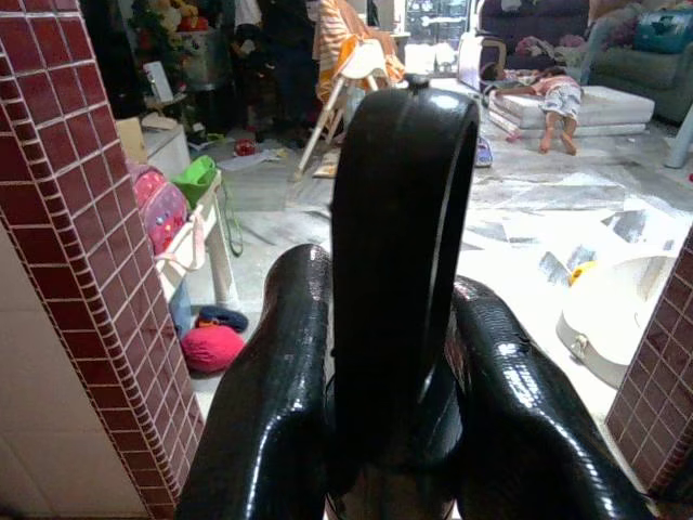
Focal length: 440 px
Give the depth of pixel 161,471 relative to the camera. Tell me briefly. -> The range from the camera to pixel 161,471 is 0.745 m.
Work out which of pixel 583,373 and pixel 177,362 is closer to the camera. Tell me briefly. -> Between pixel 583,373 and pixel 177,362, the one closer to the camera is pixel 177,362.
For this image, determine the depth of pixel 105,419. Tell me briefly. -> In this image, the depth of pixel 105,419 is roughly 0.671 m.
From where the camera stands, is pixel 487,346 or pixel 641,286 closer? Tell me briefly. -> Measured from the camera, the closer of pixel 487,346 and pixel 641,286 is pixel 487,346.
